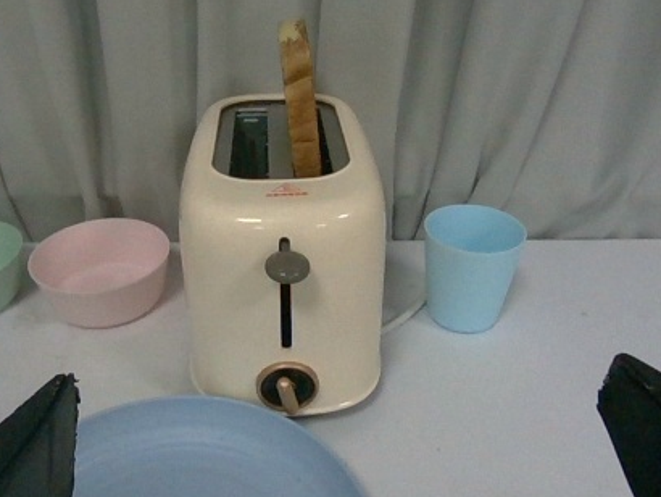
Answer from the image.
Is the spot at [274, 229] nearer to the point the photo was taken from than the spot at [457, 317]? yes
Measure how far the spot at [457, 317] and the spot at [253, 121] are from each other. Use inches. 9
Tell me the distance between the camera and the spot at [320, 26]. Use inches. 19
